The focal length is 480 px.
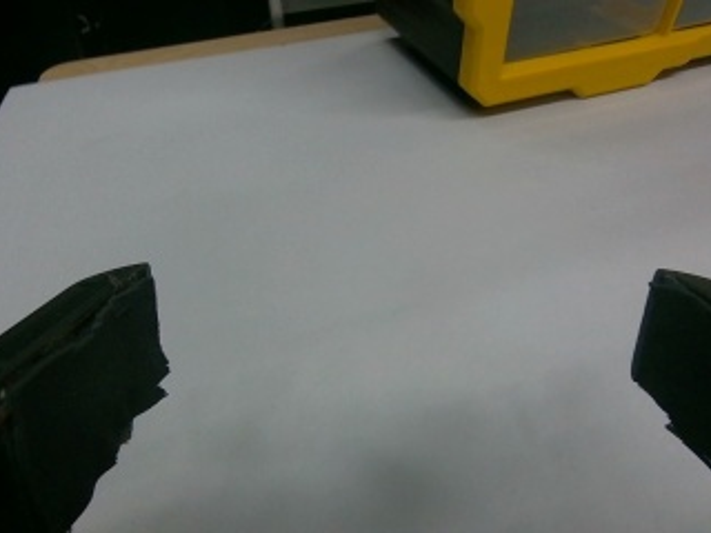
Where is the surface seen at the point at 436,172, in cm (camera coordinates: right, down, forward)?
(4.1, -4.8, 24.5)

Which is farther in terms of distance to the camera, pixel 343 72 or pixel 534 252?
pixel 343 72

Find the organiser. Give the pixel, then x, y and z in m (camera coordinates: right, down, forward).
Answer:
[592, 56], at (0.137, -0.122, 0.280)

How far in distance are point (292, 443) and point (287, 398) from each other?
16 millimetres

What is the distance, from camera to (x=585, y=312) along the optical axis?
178 mm

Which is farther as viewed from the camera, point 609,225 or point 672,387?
point 609,225

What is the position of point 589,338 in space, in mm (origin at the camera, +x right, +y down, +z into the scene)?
(82, 25, 169)

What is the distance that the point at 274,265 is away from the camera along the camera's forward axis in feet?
0.663

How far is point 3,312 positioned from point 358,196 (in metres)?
0.157

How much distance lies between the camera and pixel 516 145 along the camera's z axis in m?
0.261

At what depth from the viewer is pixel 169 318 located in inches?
7.22

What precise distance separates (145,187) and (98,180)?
0.029 m

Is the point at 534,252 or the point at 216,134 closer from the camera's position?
the point at 534,252

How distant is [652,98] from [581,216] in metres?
0.135

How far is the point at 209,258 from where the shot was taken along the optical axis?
20.6 cm

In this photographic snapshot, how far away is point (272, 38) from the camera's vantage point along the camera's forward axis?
416mm

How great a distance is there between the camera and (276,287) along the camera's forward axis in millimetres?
192

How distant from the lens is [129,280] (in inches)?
3.12
